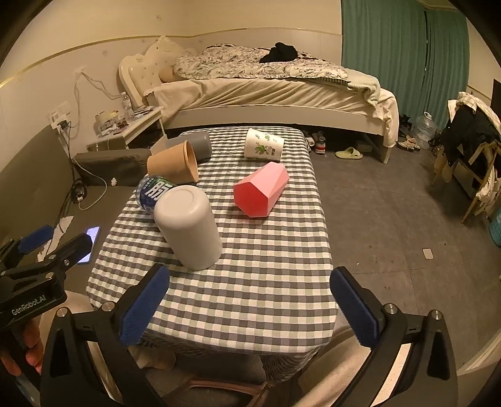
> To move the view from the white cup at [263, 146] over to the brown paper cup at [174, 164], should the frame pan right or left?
left
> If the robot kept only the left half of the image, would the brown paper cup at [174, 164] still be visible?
yes
